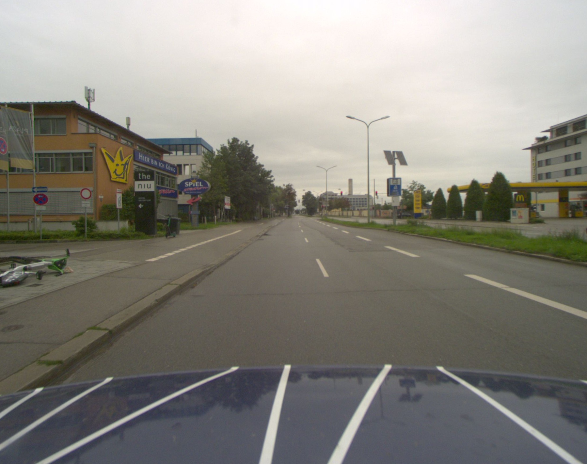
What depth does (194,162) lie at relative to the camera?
171ft

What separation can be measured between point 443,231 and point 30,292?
674 inches

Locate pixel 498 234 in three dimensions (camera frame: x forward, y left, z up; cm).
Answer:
(1283, -869, -7)

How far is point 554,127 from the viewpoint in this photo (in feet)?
194

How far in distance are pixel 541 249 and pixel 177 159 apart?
2084 inches

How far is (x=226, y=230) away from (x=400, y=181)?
1507cm

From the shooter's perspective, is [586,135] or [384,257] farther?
[586,135]

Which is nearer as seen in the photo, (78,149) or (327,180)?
(78,149)

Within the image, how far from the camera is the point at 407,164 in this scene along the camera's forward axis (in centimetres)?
2370

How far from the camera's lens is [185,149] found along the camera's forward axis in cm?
5233

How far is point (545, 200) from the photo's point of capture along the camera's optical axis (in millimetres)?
61447

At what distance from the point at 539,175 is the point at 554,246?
227 feet

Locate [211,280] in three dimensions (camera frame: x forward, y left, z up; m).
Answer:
(7.79, 2.16, -1.23)

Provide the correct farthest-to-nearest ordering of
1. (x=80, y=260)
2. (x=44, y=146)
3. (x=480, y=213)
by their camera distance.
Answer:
(x=480, y=213) → (x=44, y=146) → (x=80, y=260)

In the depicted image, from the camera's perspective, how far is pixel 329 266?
921 centimetres

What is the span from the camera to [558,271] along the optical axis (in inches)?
303

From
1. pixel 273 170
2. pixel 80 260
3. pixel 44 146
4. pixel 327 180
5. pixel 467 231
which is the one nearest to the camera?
pixel 80 260

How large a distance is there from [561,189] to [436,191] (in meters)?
19.6

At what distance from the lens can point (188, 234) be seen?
1985 cm

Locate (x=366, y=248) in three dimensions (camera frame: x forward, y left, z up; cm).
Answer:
(1307, -316, -71)

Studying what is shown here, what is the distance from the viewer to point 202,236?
19154 millimetres

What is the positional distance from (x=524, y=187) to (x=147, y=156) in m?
52.7

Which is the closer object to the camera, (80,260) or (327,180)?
(80,260)
